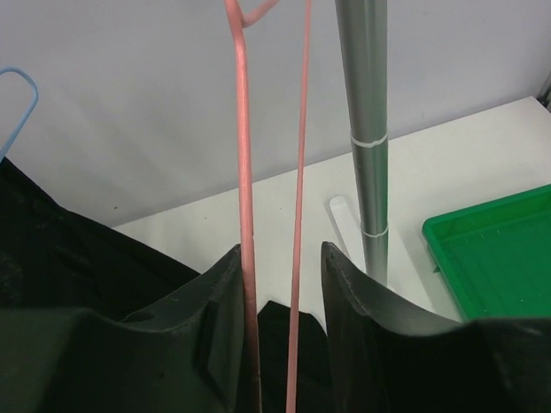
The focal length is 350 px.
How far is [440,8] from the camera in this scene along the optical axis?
1.538 feet

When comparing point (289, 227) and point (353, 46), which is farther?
point (289, 227)

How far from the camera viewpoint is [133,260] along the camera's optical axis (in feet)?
1.309

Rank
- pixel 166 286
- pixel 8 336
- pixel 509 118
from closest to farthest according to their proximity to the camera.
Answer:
pixel 8 336, pixel 166 286, pixel 509 118

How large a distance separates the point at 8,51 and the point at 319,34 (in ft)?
1.231

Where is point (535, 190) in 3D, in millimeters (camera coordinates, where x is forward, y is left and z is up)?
(481, -372, 23)

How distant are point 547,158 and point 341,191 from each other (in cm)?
35.1

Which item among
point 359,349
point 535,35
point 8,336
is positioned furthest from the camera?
point 535,35

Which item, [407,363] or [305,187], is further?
[305,187]

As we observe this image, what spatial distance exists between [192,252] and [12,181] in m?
0.351

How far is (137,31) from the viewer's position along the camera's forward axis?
411 millimetres

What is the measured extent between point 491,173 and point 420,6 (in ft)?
0.977

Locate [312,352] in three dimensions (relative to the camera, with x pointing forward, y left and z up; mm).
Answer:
(481, -52, -204)

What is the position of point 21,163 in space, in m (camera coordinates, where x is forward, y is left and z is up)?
(0.529, 0.386, 0.066)

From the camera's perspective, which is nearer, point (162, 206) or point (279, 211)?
point (279, 211)

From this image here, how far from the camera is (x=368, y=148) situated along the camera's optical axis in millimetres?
194

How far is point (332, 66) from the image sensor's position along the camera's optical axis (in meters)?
0.509

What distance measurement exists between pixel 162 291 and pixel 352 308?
1.256 feet

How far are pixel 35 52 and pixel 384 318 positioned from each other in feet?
1.624

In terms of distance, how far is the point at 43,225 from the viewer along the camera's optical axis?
30.5cm

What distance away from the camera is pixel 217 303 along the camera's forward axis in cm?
8.3

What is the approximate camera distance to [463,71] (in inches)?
22.41

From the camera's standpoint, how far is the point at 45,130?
0.491 m
